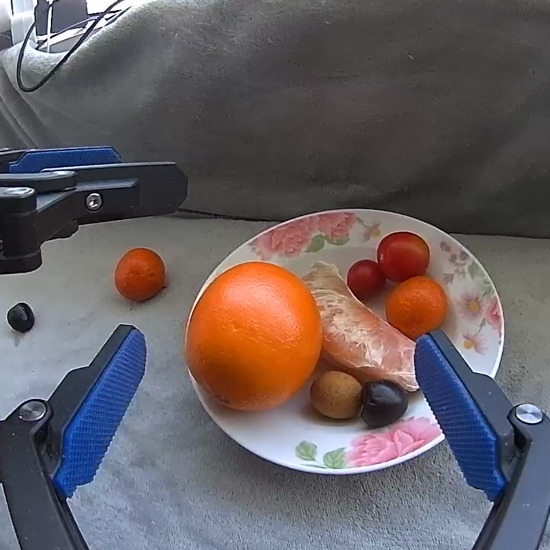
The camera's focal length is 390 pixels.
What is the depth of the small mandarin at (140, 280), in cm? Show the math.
Physical span ≈ 4.1 cm
Edges: (140, 247), (140, 302)
Span in pixels = 302 - 247 = 55 px
Distance from the camera = focal length × physical span / span in pixels = 390 × 4.1 / 55 = 29.1 cm
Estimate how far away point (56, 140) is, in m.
0.349
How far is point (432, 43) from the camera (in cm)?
19.9
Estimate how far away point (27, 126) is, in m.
0.348
